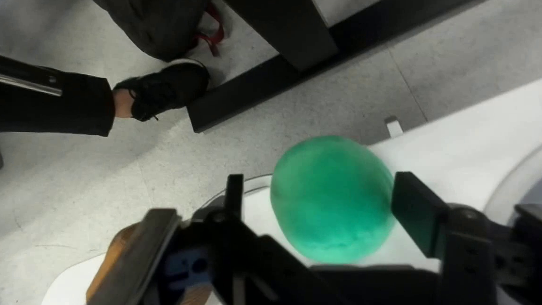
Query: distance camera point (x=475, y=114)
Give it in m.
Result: 0.203
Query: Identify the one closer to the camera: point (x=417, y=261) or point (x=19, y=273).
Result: point (x=417, y=261)
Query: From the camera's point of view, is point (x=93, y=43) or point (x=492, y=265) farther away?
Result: point (x=93, y=43)
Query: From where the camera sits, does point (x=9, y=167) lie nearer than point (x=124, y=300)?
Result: No
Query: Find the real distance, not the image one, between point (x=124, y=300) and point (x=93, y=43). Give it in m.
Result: 1.239
